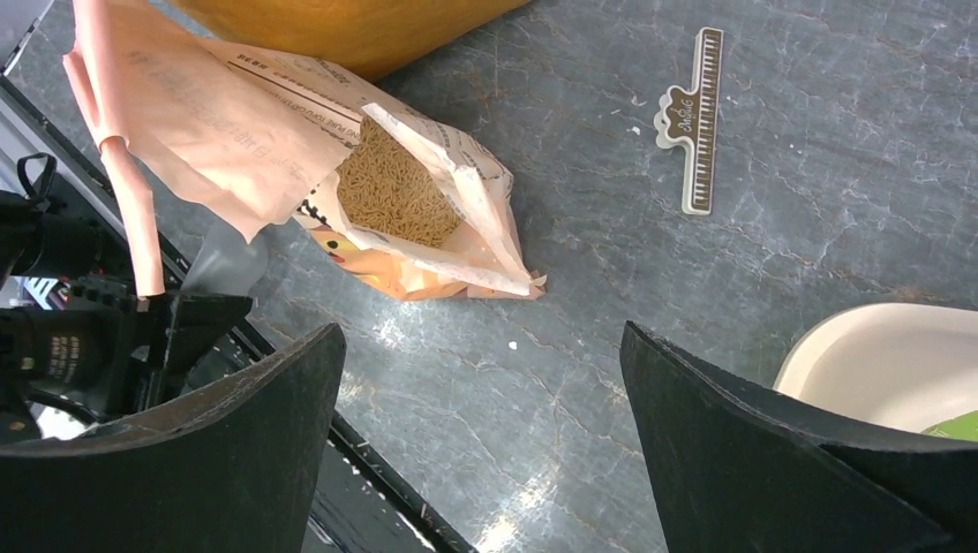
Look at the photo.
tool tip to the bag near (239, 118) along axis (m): 0.12
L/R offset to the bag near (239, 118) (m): left 0.11
